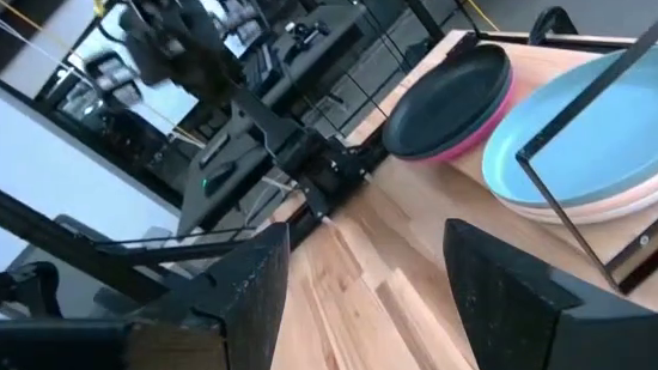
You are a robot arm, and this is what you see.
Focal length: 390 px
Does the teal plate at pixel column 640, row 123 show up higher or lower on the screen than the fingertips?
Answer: higher
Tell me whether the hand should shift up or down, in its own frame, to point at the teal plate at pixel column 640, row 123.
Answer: down
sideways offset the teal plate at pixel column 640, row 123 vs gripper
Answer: 26.6 cm right
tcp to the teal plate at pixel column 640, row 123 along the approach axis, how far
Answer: 23.9 cm
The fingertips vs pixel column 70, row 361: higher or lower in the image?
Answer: higher
